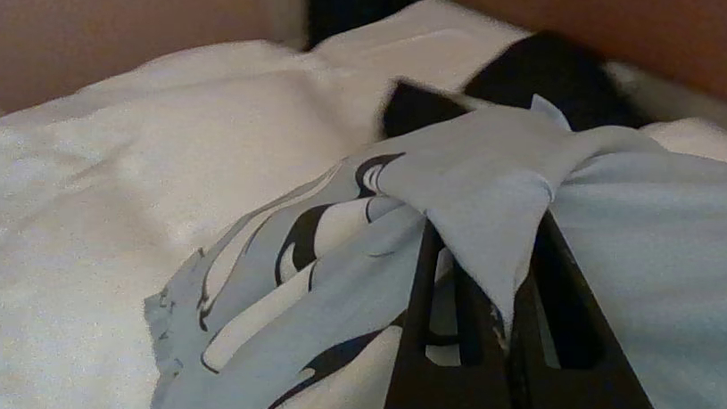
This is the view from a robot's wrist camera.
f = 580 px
Of the white bed at (9, 295) and point (53, 32), the one in front from the camera's view is the white bed at (9, 295).
Point (53, 57) is at a depth of 193.2 cm.
As the crow flies, point (8, 377) to the white bed at (9, 295) is 11.6 cm.
Between point (8, 377) and point (122, 12), the one closer to the camera is point (8, 377).
Point (128, 347) appears at a camera distance of 73.4 cm.
The estimated depth of point (271, 184) from the camera is 85.9 cm.
The scene depth at point (83, 350) is 73.5 cm.
